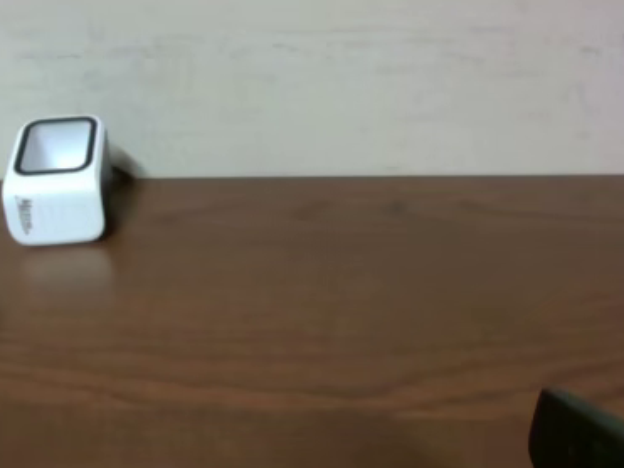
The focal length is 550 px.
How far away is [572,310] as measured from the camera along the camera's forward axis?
0.410 m

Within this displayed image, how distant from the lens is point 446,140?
0.592 meters

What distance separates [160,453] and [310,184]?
0.361 meters

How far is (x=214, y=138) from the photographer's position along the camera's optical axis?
0.587m

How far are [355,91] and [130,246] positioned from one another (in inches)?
10.73

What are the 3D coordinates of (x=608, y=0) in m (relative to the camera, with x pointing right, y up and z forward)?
(0.263, 0.209, 0.532)

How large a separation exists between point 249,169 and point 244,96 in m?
0.080

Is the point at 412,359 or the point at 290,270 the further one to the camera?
the point at 290,270

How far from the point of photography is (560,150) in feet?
1.968

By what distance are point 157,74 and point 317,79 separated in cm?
16.4

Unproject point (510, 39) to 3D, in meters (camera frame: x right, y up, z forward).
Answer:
(0.184, 0.182, 0.545)

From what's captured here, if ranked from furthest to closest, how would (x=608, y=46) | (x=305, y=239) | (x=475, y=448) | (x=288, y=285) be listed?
(x=608, y=46) → (x=305, y=239) → (x=288, y=285) → (x=475, y=448)

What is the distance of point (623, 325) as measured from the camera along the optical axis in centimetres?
39.7

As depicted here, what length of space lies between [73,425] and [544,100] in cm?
51.7

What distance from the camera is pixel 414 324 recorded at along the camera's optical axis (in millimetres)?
392

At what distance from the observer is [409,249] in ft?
1.574

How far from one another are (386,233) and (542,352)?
17.4 centimetres

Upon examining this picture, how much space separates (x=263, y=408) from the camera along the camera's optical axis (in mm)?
318

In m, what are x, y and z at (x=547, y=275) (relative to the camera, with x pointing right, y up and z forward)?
(0.181, -0.033, 0.451)

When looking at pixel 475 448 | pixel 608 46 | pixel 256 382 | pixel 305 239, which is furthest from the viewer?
pixel 608 46

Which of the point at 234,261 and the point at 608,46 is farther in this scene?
the point at 608,46

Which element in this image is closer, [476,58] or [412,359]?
[412,359]

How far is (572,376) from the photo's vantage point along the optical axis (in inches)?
13.85
